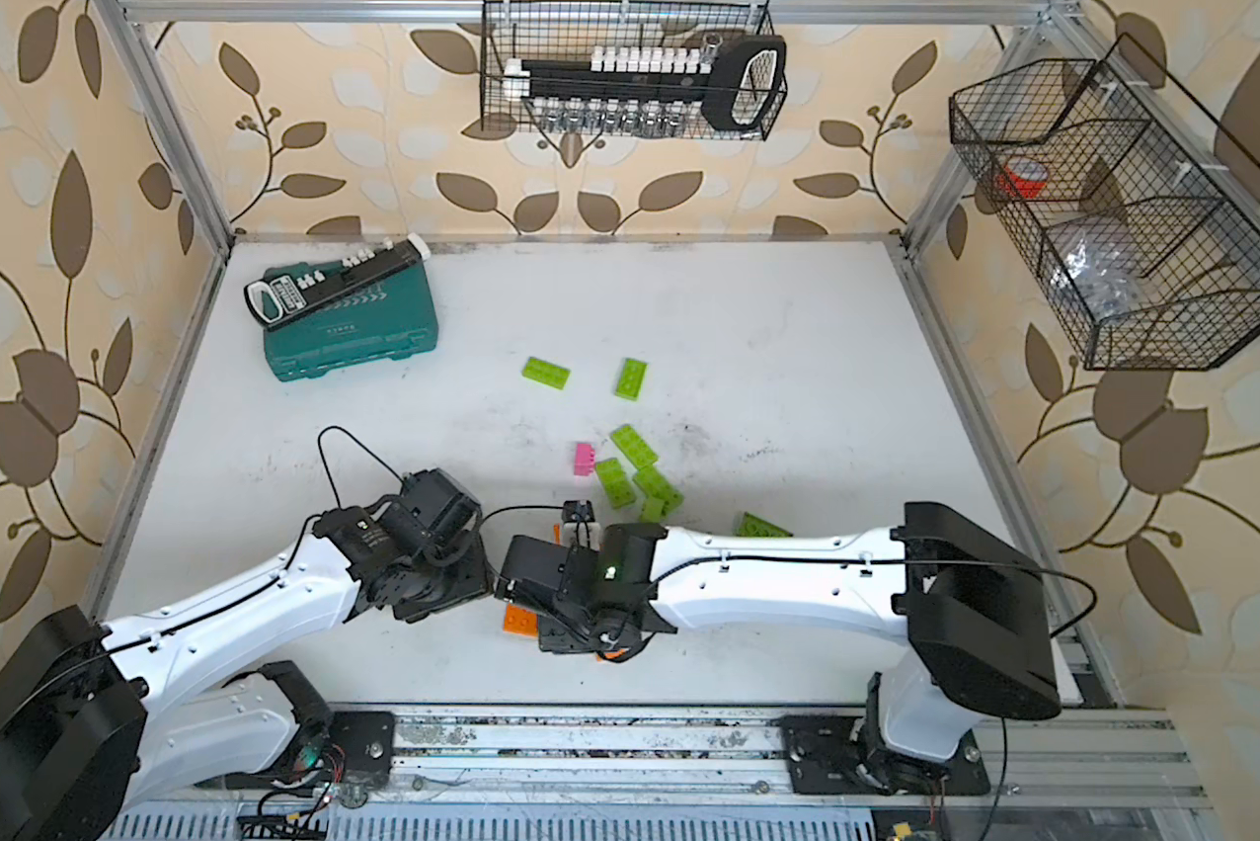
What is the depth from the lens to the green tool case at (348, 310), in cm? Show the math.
Real size ~ 24.8 cm
Edge pixels: (265, 330), (431, 291)
Size in pixels = sqrt((431 - 265)**2 + (330 - 291)**2) = 171 px
Focal length ~ 730 px
Depth = focal length * real size / size in pixels = 730 * 24.8 / 171 = 105.9 cm
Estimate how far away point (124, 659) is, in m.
0.447
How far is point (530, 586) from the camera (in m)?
0.626
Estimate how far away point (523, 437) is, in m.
0.996
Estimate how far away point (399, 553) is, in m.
0.611
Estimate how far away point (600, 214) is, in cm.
122.9
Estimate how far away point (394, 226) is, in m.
1.244
